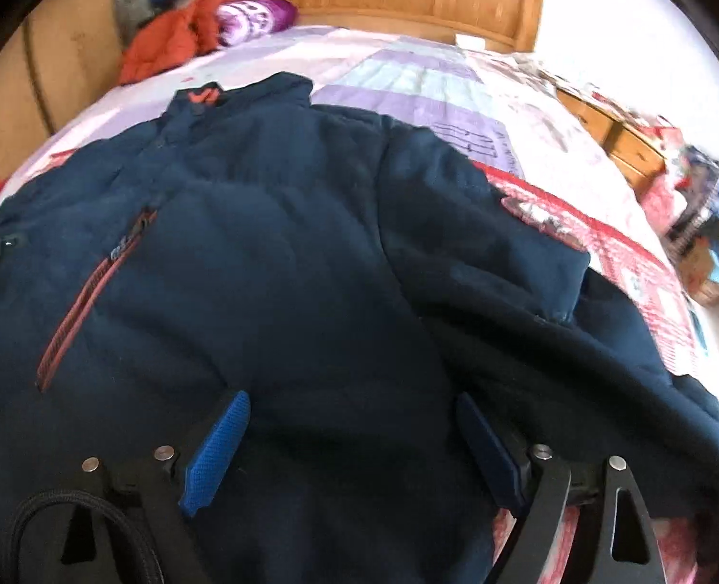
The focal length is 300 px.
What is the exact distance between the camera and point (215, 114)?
0.241m

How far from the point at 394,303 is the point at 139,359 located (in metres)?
0.121

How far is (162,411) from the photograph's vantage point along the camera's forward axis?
0.313ft

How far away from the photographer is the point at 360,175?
6.60 inches

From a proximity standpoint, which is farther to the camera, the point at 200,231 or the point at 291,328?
the point at 200,231

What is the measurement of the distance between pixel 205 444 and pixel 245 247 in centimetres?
9.7

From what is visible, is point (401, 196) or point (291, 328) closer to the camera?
point (291, 328)

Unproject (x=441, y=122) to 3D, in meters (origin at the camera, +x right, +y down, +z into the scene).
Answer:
(0.109, -0.231, 0.340)

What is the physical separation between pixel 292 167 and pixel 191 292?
0.332 ft

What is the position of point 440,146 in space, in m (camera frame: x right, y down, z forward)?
(0.059, -0.108, 0.193)

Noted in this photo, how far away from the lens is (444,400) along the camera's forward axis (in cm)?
10.7

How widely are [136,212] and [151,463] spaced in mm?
186

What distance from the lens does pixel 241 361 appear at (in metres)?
0.112

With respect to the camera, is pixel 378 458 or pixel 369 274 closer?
pixel 378 458

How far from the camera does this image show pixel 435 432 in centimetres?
10.0

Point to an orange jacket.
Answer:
[169, 39]

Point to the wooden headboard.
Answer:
(413, 6)

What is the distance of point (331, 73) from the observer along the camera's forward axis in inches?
18.43

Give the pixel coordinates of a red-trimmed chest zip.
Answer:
[93,288]

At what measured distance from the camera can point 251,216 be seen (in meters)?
0.148
